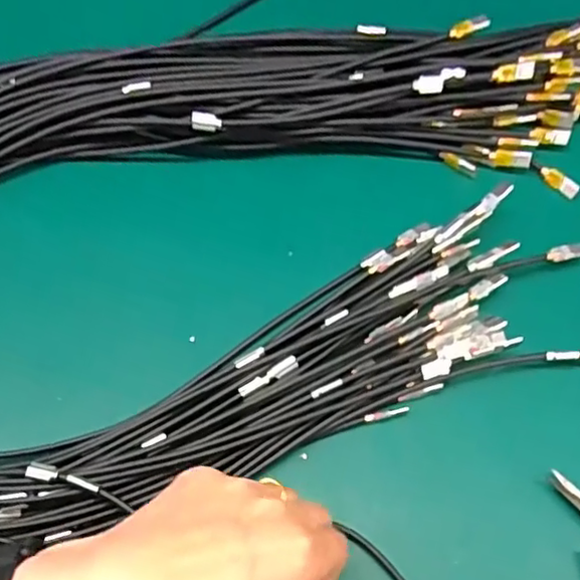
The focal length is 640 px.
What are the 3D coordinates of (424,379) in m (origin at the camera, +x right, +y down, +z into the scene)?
(0.071, 0.049, 0.335)

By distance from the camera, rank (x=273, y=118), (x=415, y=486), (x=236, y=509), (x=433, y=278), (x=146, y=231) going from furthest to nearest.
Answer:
(x=146, y=231), (x=273, y=118), (x=433, y=278), (x=415, y=486), (x=236, y=509)

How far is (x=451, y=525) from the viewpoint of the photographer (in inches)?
12.19

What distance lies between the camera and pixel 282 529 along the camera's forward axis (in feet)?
0.757

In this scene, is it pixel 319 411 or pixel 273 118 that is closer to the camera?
pixel 319 411

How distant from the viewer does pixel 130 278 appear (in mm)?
465

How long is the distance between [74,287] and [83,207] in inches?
2.07

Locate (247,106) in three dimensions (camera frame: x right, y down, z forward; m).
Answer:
(-0.025, -0.100, 0.406)

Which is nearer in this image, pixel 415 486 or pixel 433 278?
pixel 415 486

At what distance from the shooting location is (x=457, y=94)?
1.347 feet

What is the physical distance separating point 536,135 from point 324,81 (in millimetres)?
131

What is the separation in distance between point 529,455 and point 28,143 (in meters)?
0.341

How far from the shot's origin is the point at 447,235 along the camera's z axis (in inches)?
14.23

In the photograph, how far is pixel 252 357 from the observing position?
32.9 cm

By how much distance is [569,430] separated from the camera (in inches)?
13.18

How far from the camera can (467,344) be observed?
0.336 metres

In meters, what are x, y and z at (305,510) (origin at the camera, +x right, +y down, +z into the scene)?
(0.007, 0.094, 0.257)

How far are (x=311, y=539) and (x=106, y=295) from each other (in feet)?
0.911

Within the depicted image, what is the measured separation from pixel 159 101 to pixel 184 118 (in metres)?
0.018

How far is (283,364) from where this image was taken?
0.330 metres

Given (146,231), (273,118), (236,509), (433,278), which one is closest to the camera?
(236,509)

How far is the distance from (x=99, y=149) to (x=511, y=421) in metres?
0.291

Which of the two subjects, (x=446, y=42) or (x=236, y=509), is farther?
(x=446, y=42)
